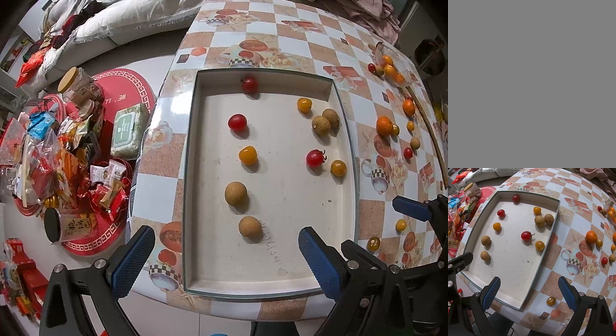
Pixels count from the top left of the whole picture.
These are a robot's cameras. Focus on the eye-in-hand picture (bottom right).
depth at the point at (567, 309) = 16.3 cm
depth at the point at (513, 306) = 14.3 cm
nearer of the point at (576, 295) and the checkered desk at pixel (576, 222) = the point at (576, 295)
